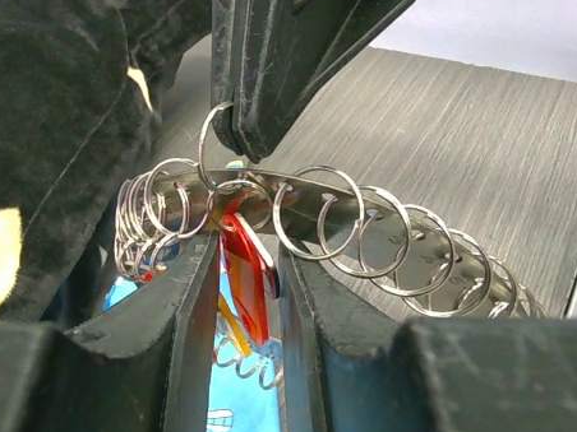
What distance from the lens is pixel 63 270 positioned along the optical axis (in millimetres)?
314

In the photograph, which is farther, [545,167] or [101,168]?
[545,167]

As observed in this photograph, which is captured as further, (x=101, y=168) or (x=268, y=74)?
(x=101, y=168)

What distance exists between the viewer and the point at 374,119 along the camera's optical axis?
528mm

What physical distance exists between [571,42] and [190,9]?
42.3 centimetres

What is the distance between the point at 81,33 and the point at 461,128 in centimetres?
36.1

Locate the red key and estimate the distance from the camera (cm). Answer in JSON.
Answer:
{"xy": [249, 286], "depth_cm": 14.8}

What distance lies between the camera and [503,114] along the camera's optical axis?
0.506 meters

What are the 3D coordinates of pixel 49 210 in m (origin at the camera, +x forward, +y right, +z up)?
(0.318, -0.157, 0.003)

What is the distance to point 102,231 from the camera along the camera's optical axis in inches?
14.93

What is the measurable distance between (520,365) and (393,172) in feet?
1.458

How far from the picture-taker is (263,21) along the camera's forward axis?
115 mm

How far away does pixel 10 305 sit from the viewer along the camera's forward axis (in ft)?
0.944

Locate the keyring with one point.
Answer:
(358, 228)

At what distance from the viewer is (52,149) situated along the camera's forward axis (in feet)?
1.085

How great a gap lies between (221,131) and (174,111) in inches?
19.34

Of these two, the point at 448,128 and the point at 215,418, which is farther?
the point at 448,128

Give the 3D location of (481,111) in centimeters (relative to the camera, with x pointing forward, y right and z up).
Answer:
(51.4, 19.5, 10.6)

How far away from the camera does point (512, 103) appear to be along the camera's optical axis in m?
0.515
